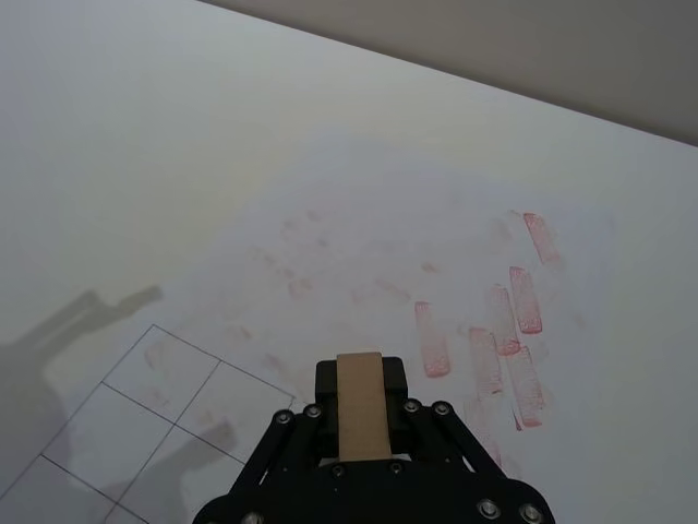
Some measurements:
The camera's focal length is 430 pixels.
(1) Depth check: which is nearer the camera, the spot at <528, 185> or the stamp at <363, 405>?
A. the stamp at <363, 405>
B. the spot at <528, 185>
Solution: A. the stamp at <363, 405>
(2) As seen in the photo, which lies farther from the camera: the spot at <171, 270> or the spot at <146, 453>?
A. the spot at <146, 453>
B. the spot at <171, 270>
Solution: B. the spot at <171, 270>
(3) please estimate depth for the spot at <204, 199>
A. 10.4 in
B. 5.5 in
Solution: A. 10.4 in
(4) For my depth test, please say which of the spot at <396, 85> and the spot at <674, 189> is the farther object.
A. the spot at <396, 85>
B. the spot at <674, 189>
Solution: A. the spot at <396, 85>
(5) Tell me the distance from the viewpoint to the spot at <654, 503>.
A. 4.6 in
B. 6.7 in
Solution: B. 6.7 in
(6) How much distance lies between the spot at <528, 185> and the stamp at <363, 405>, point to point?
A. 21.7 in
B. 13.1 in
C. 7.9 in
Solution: C. 7.9 in
